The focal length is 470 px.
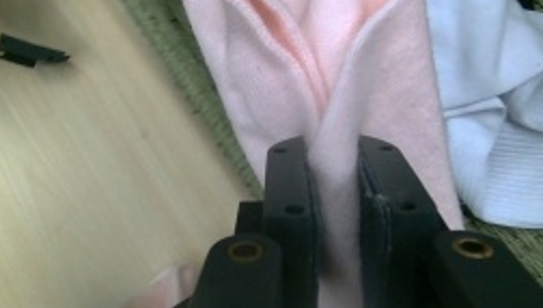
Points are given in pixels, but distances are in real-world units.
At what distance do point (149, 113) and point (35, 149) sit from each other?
0.081 m

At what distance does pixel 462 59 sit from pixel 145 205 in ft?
0.674

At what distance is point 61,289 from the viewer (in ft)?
0.990

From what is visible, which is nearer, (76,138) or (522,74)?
(522,74)

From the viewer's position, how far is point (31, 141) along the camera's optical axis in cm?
31.3

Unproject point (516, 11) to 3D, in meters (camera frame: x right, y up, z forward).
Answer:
(0.128, 0.074, 0.239)

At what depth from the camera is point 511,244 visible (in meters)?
0.258

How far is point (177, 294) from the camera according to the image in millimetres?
290

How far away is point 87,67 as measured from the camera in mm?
313

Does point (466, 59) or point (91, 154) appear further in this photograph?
point (91, 154)

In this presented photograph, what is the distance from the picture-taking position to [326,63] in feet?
0.306

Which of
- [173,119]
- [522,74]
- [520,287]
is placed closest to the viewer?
[520,287]

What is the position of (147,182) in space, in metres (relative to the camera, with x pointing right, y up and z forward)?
(-0.078, -0.018, 0.301)

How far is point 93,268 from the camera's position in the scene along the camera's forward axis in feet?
0.985

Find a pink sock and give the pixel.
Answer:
[339,52]

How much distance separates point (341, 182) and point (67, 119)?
0.268 meters

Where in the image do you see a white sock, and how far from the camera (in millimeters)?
(531, 93), 241 millimeters

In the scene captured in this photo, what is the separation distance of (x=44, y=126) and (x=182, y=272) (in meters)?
0.133

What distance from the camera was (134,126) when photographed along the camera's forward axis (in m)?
0.305
